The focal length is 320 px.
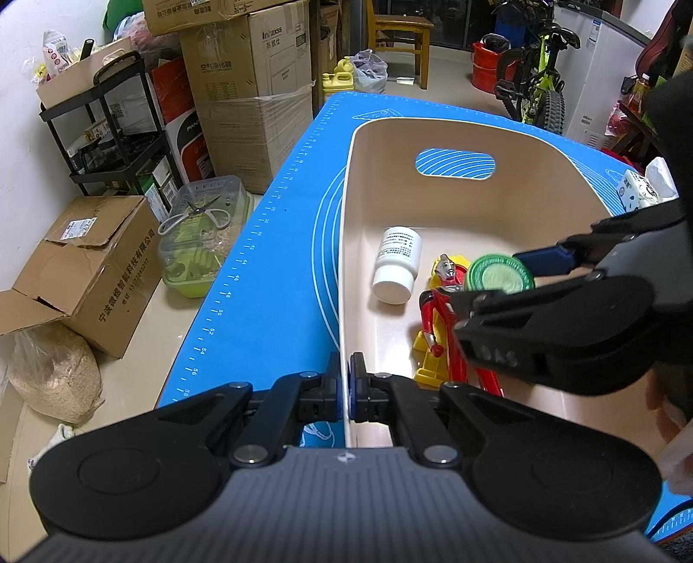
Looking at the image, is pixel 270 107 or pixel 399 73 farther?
pixel 399 73

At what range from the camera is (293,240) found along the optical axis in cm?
32.9

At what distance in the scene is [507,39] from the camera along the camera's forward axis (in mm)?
1435

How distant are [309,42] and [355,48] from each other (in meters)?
0.855

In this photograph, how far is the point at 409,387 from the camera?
9.4cm

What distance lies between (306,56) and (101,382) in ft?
4.043

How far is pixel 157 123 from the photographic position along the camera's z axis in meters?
0.756

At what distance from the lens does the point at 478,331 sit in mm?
118

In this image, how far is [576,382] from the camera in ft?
0.249

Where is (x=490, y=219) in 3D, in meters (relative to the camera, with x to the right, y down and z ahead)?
(0.155, -0.068, 0.321)

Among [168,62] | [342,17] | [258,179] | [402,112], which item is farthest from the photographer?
[342,17]

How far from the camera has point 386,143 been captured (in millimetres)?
264

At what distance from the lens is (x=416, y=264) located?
0.265 m

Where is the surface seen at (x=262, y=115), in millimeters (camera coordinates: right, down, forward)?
(-242, -479, 820)

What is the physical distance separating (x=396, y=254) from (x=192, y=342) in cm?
19.3

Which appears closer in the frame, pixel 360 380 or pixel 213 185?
pixel 360 380

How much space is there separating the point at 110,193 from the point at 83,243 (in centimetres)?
24.3

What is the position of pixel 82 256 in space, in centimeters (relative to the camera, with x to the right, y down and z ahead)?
(-68.2, -6.7, 62.5)

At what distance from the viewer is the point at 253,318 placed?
0.275m

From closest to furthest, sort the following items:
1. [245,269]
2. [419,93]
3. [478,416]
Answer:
[478,416] < [245,269] < [419,93]

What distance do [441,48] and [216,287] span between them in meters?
3.226

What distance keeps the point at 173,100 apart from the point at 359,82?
106.9cm
